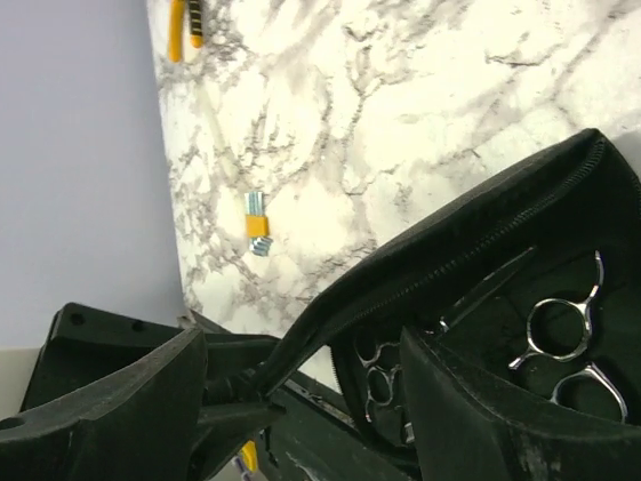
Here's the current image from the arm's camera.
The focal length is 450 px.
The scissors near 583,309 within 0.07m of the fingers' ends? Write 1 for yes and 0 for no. 0
